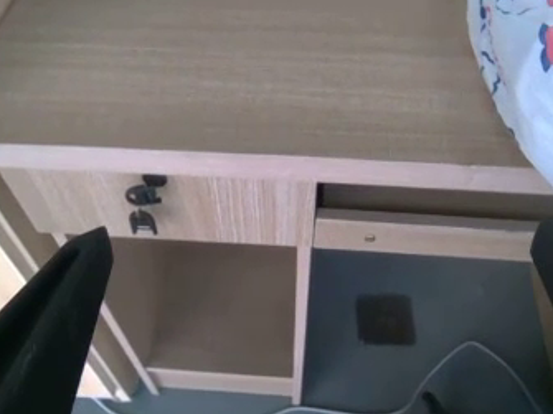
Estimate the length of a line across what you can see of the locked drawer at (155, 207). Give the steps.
True span ≈ 27.5 cm
Edge pixels: (19, 201), (311, 214)
Apparent span = √((311 - 19)² + (214 - 201)²) = 292 px
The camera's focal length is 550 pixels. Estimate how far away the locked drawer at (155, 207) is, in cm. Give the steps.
Distance = focal length · true span / apparent span = 550 · 27.5 / 292 = 51.8 cm
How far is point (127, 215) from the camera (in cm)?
51.4
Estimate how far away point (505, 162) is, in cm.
41.5
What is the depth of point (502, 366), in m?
1.04
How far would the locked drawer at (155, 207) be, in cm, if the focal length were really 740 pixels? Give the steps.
Distance = focal length · true span / apparent span = 740 · 27.5 / 292 = 69.7 cm
